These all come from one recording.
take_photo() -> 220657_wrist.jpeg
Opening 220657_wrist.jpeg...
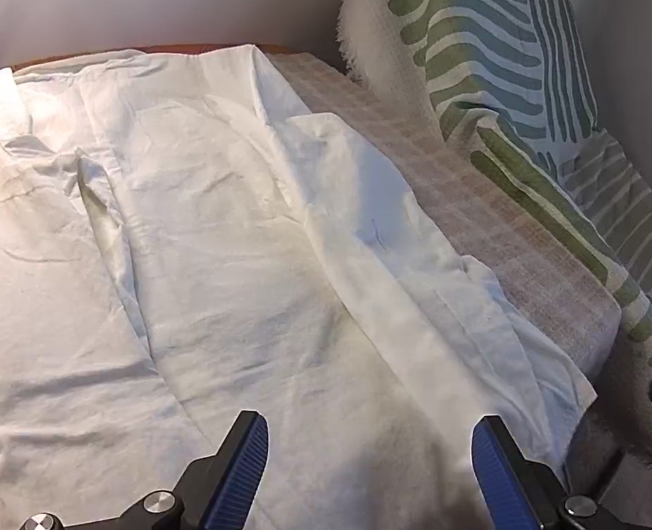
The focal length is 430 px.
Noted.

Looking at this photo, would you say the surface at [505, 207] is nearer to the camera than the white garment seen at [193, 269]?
No.

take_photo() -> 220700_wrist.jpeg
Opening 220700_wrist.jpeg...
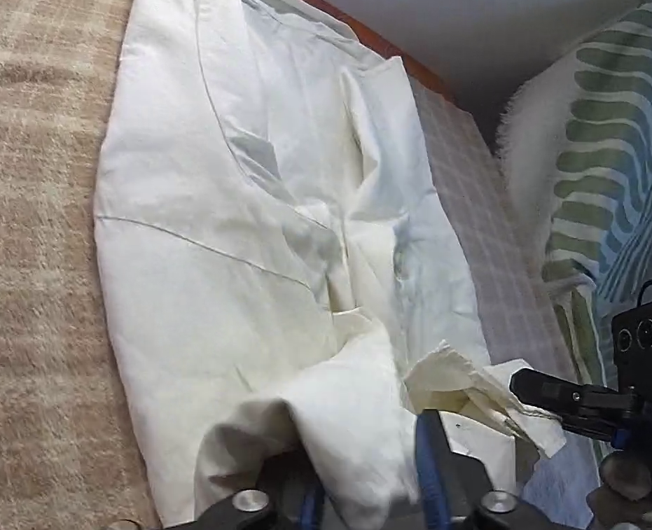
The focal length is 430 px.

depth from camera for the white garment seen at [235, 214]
About 0.179 metres.

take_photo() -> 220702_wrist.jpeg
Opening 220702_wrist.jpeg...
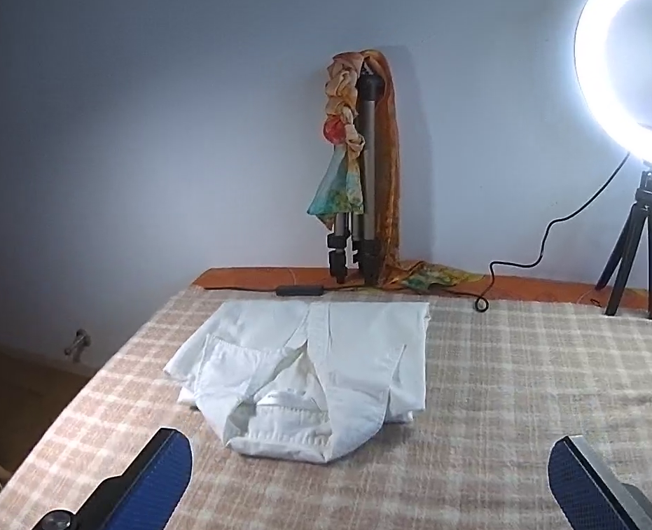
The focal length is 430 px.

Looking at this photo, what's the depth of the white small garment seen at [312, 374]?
About 0.414 metres.

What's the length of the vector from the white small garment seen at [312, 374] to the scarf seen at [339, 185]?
About 0.267 metres.

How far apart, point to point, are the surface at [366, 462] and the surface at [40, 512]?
About 0.331 metres.

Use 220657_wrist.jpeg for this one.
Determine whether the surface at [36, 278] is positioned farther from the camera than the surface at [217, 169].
No.

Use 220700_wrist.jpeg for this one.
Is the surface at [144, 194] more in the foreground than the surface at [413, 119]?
Yes.

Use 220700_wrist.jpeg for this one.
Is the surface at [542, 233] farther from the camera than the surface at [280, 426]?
Yes.

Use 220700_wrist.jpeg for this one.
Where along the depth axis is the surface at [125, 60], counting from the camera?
About 0.191 metres.

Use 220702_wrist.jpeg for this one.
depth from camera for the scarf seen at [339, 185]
About 0.570 metres.

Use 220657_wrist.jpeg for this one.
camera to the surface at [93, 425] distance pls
About 0.140 metres.

